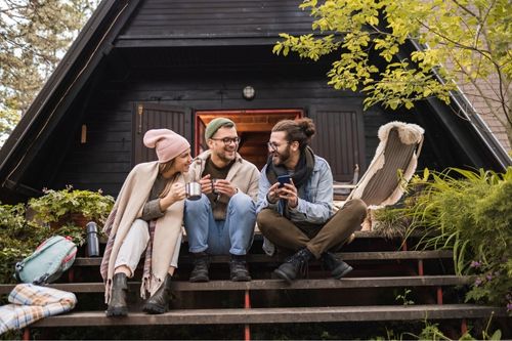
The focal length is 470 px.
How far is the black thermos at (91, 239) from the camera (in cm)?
367.6
